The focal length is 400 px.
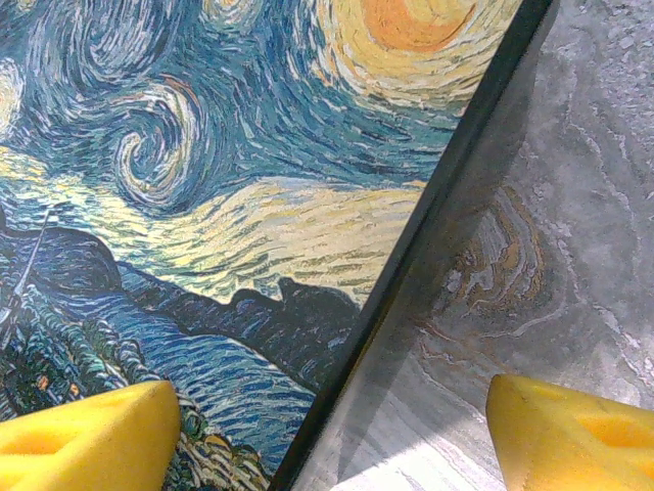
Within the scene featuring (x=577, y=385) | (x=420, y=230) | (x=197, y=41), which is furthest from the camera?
(x=577, y=385)

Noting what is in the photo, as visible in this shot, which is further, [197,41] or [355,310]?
[197,41]

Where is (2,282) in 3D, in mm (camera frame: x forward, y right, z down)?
(122, -101, 11)

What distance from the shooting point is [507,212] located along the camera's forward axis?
14.8 centimetres

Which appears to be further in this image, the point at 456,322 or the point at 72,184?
the point at 456,322

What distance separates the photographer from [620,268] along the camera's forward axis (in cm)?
13.1

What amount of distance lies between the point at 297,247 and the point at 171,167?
0.137ft

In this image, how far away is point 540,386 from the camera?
0.083 m

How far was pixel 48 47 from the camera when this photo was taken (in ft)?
0.412

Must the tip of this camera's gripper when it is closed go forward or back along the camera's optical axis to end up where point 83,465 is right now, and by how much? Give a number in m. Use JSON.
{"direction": "back", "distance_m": 0.033}

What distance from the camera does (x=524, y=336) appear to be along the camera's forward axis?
0.140 m

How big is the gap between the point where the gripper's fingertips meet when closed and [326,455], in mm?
87

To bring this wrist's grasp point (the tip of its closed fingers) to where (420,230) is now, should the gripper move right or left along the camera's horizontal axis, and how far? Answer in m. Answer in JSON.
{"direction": "right", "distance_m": 0.017}

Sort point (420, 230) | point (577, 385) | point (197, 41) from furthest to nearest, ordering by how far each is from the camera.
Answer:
point (577, 385), point (197, 41), point (420, 230)

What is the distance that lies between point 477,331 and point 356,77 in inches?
4.14

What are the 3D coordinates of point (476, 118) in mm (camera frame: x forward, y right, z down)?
(74, 28, -24)

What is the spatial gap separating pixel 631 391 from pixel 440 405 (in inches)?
2.38

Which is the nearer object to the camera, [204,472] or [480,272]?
[204,472]

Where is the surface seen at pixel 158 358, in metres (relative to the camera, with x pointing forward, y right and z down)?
(0.095, -0.040, 0.027)

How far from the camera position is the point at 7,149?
0.128m

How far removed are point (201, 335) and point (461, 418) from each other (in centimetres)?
10.4

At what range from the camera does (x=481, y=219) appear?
0.496 feet

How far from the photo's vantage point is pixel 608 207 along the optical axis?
0.443ft

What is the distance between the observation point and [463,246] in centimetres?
15.3

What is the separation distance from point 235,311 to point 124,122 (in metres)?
0.063

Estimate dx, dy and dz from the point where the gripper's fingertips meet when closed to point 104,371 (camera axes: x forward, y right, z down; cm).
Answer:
(0.8, -5.8, -0.3)

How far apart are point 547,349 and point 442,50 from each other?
11.0 centimetres
